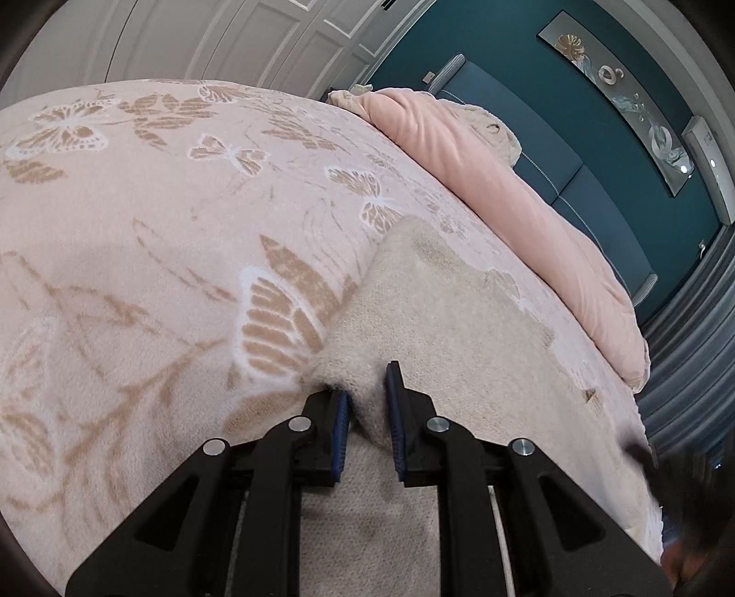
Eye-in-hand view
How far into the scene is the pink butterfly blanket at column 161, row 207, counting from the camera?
105 millimetres
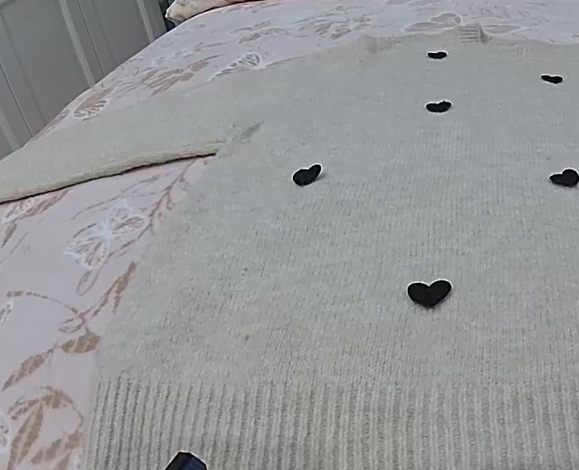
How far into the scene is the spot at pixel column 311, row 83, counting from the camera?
460 millimetres
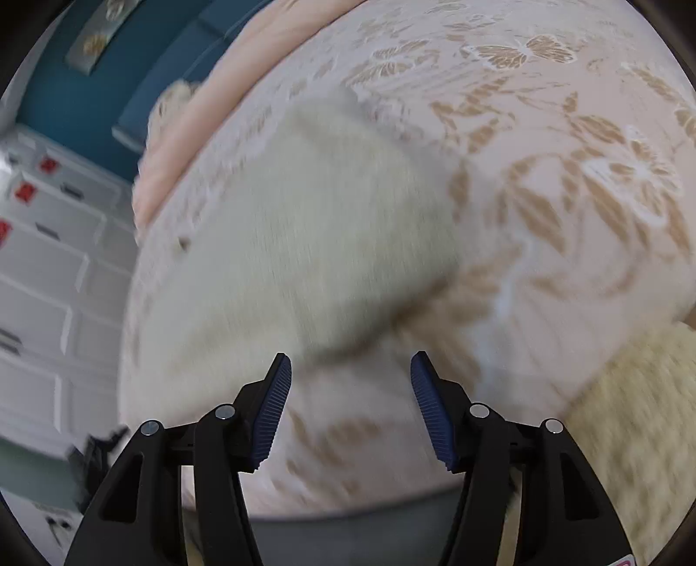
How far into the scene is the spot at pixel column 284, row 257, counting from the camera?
183 millimetres
